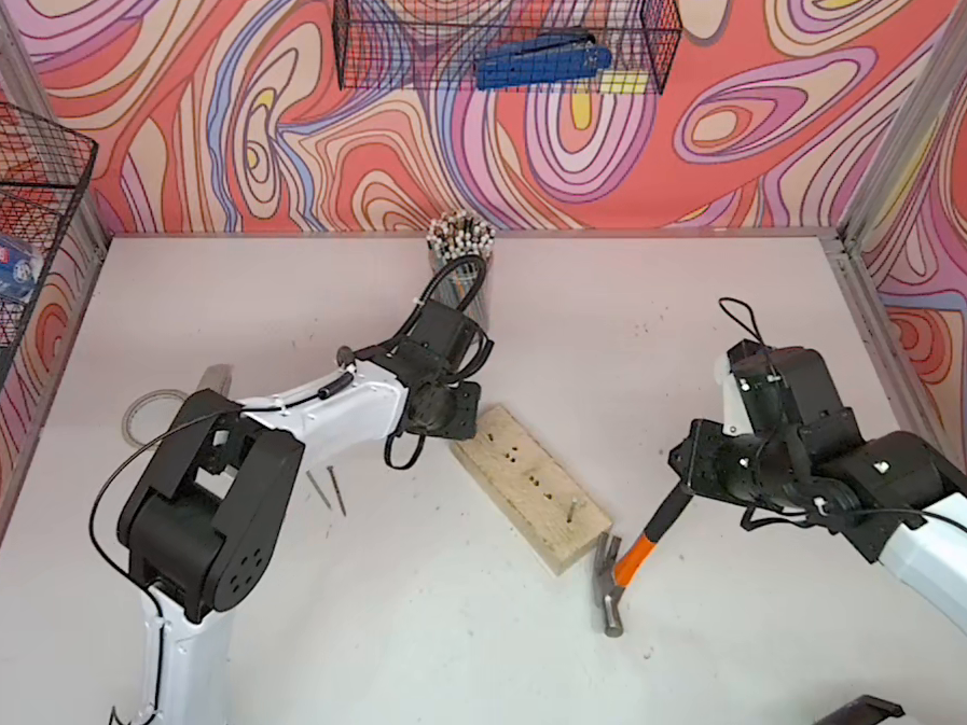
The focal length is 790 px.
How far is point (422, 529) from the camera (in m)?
0.939
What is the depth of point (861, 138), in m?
1.144
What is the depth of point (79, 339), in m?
1.110
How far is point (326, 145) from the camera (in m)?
1.148
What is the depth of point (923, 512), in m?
0.509
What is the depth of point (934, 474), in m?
0.532
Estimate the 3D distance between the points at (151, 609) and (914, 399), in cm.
102.0
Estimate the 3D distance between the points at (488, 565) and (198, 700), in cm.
38.1
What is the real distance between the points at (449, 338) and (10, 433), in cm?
62.0
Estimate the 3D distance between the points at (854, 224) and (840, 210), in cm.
3.0
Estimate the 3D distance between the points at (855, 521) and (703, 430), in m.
0.174
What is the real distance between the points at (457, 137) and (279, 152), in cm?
26.0
